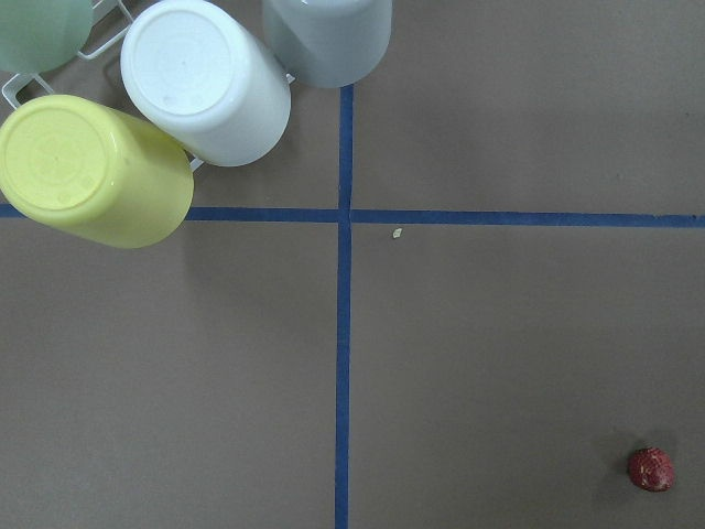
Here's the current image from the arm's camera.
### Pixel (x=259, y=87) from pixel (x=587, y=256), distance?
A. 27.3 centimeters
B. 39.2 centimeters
A

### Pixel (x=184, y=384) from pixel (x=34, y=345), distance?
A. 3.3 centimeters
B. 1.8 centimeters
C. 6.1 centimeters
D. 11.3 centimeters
D

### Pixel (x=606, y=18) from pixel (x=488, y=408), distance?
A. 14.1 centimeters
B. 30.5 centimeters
B

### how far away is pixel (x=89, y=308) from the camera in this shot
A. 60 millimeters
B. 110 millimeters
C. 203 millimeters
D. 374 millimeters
D

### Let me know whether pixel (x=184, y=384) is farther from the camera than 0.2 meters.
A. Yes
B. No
A

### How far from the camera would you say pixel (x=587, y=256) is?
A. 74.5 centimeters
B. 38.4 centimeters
B

